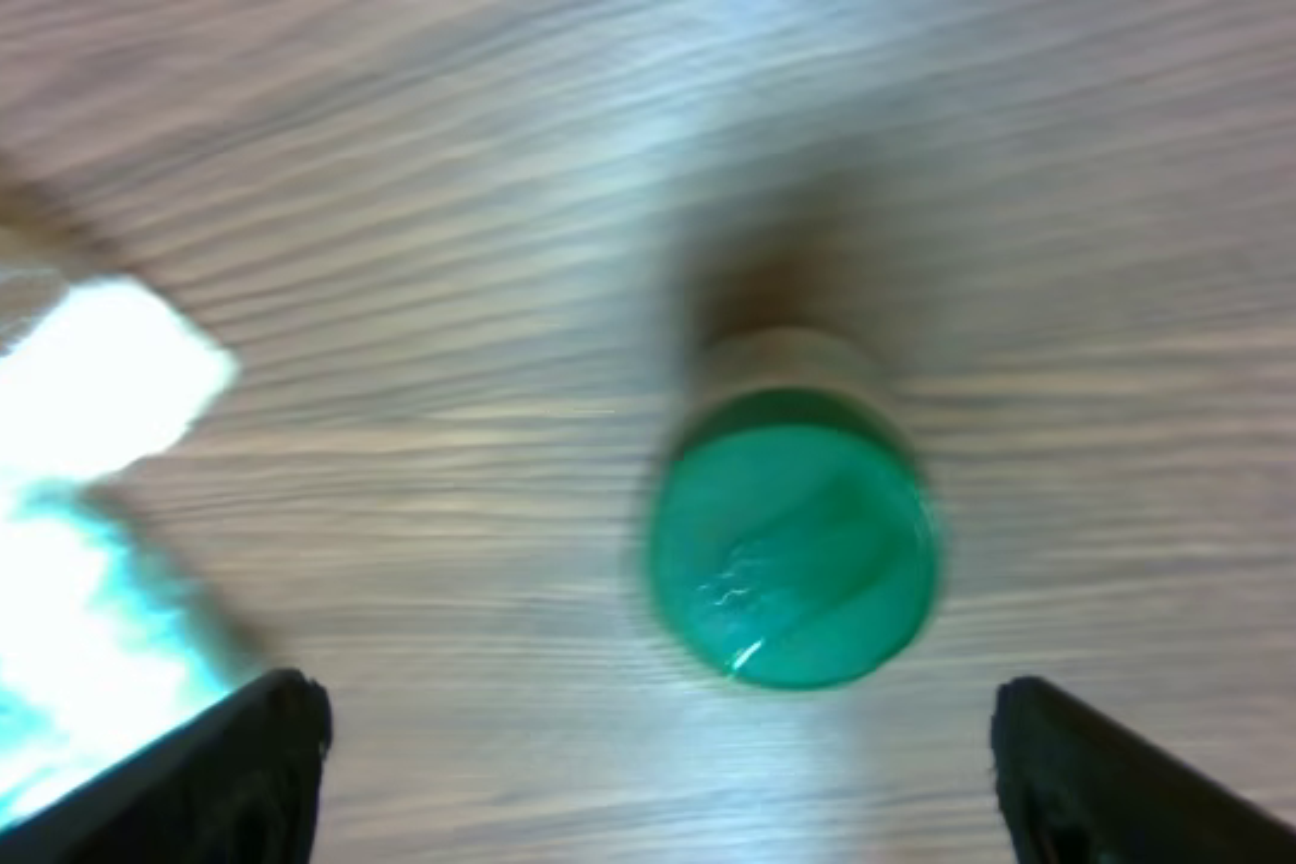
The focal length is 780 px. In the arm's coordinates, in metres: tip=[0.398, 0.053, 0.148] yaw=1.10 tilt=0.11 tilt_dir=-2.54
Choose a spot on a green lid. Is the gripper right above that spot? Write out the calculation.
Green lid: at (793, 555)
Going straight down, the gripper lands at: (712, 473)
Offset right in the picture ≈ 0.018 m
Offset up in the picture ≈ -0.017 m
Picture right, in the arm's axes = (cos(yaw), sin(yaw)) = (cos(1.10), sin(1.10)) = (0.454, 0.891)
Picture up, in the arm's axes = (-sin(yaw), cos(yaw)) = (-0.891, 0.454)
Move = offset right * picture right + offset up * picture up = 0.018 * (0.454, 0.891) + (-0.017) * (-0.891, 0.454) = (0.023, 0.008) m
New position = tip + move = (0.398, 0.053) + (0.023, 0.008) = (0.421, 0.061) m
Distance to move = sqrt(0.023^2 + 0.008^2) = 0.024 m
Lined up (within 0.02 m)? 0.024 >= 0.02, so no
